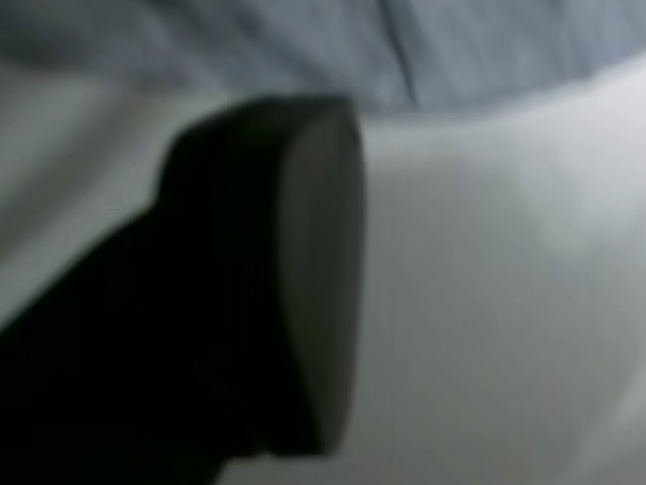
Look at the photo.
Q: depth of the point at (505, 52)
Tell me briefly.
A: The point at (505, 52) lies at roughly 27.0 cm from the camera.
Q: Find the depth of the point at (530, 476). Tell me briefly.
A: The z-distance from the camera to the point at (530, 476) is 36.6 cm.
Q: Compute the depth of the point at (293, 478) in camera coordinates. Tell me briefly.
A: The depth of the point at (293, 478) is 29.4 cm.
